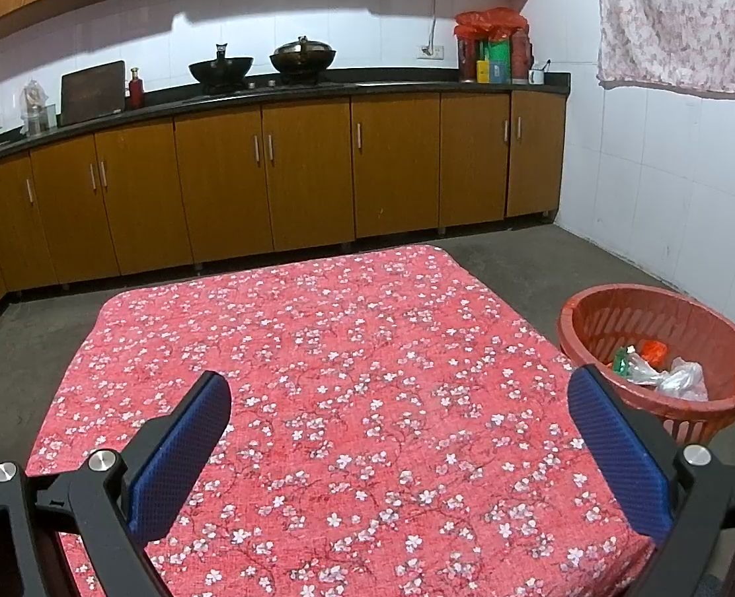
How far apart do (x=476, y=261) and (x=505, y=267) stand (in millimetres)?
137

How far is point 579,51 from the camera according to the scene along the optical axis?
5.096 ft

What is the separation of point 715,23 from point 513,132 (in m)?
1.131

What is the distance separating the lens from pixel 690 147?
1.128 meters

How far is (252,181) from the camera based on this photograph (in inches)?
63.34

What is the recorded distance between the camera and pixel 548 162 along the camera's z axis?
1.898m

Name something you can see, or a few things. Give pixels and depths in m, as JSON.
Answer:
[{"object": "red flowered cloth", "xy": [336, 353], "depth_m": 0.420}]

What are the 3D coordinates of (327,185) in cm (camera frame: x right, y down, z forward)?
(-17.6, -47.9, 170.1)

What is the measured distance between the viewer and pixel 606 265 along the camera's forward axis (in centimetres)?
162.9

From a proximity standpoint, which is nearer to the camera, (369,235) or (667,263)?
(667,263)

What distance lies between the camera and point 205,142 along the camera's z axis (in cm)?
148.1

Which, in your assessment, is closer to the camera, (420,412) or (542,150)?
(420,412)

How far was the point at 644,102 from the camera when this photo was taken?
4.205ft

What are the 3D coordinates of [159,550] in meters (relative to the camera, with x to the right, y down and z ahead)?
(-0.146, 0.177, 0.215)

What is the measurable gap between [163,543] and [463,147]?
186.5 cm

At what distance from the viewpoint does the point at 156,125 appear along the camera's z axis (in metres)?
1.389

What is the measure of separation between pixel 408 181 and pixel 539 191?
74.4cm

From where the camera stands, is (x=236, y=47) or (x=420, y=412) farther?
(x=236, y=47)
